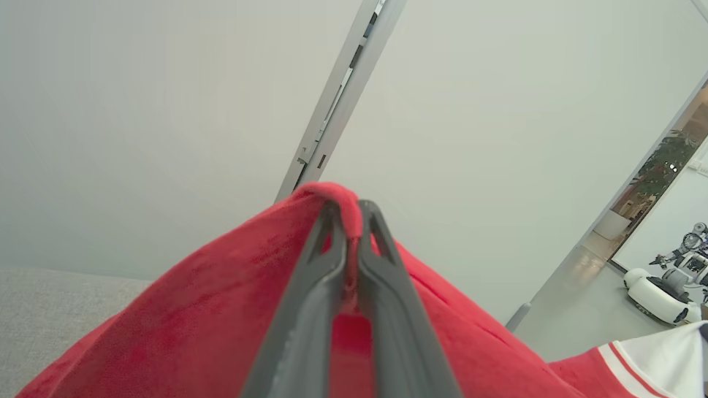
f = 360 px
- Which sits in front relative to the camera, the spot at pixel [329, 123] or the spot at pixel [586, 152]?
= spot at pixel [329, 123]
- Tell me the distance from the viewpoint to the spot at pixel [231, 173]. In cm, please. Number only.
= 73.8
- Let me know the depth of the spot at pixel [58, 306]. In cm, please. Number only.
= 34.2
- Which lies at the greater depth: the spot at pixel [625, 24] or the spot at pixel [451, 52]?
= spot at pixel [625, 24]
